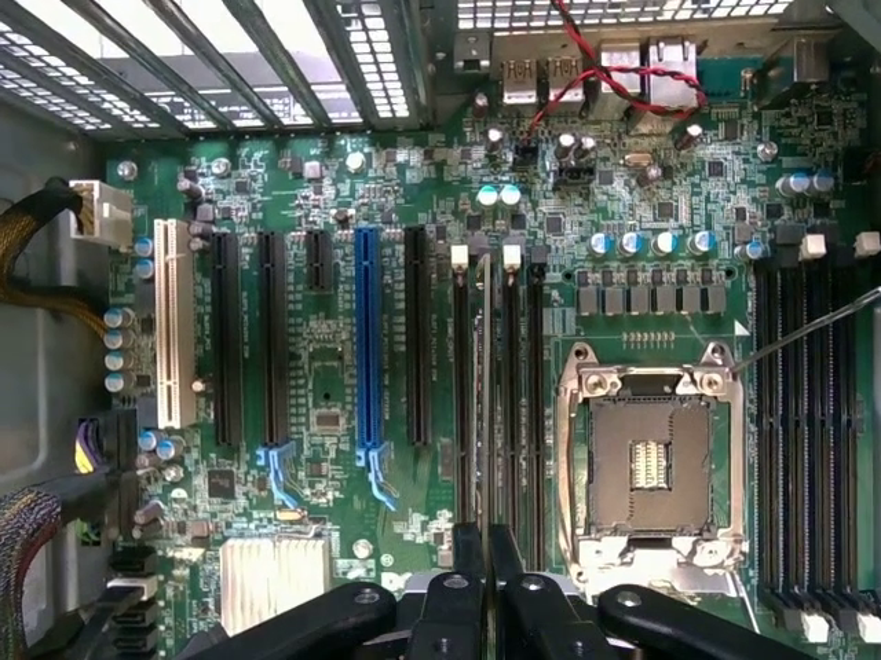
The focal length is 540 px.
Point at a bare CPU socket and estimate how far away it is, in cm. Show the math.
Location: (647, 462)
Edge pixels: (649, 400), (649, 534)
Apparent size = 534 - 400 = 134 px
Real size: about 5.6 cm
Distance from the camera = focal length * real size / apparent size = 540 * 5.6 / 134 = 22.6 cm
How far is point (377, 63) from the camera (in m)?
0.173
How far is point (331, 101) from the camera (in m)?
0.204
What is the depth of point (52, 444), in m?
0.211
